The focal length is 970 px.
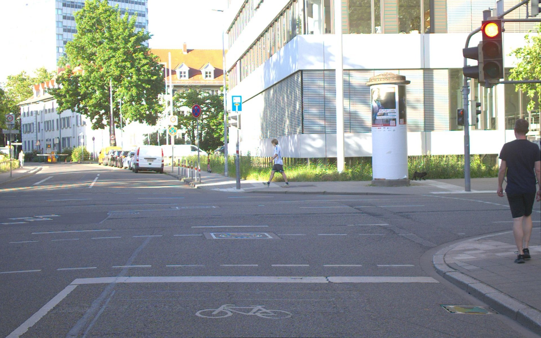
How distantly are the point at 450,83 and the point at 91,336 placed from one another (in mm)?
41465

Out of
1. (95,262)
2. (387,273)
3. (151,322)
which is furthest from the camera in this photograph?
(95,262)

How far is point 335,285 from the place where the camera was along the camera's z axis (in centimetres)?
1122

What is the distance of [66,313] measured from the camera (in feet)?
30.3

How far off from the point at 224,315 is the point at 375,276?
10.8ft

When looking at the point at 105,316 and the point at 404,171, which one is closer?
the point at 105,316

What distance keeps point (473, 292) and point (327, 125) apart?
120 ft

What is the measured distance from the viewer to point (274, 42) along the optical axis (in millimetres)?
62117

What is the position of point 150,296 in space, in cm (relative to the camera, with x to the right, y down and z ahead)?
(-126, 138, 1026)

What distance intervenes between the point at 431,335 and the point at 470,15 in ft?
136

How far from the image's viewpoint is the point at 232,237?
1663 centimetres

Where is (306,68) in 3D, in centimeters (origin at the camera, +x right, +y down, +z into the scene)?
(184, -467, 4685)

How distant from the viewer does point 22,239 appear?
681 inches

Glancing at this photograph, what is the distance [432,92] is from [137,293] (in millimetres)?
38800

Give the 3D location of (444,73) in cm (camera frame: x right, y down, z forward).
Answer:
(871, -450, 4775)

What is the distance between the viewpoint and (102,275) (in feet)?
39.1

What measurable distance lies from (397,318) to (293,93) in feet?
146

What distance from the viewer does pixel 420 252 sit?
1454cm

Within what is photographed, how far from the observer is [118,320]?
877cm

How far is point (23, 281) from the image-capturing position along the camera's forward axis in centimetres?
1177

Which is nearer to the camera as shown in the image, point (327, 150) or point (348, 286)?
point (348, 286)

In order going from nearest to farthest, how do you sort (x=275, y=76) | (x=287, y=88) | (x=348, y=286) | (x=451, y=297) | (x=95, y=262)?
(x=451, y=297) → (x=348, y=286) → (x=95, y=262) → (x=287, y=88) → (x=275, y=76)

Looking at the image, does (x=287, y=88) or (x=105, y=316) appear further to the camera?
(x=287, y=88)
